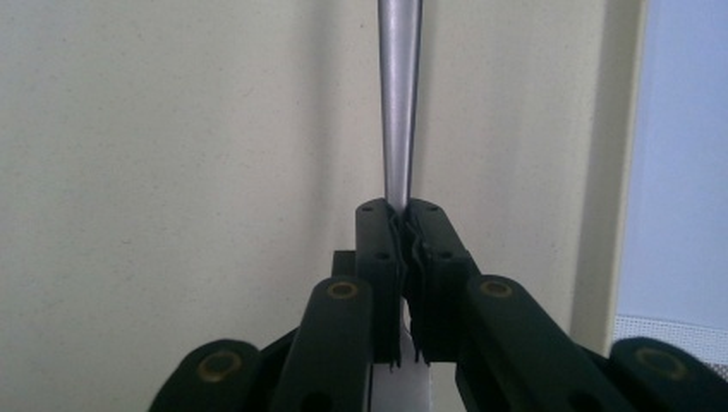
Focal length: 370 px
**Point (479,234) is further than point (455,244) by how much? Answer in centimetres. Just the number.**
6.7

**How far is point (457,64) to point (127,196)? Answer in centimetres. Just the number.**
13.5

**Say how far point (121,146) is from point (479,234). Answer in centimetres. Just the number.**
13.8

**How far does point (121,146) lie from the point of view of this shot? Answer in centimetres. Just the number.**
13.5

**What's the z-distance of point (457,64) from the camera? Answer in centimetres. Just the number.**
14.9

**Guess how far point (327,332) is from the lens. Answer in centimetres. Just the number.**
5.9

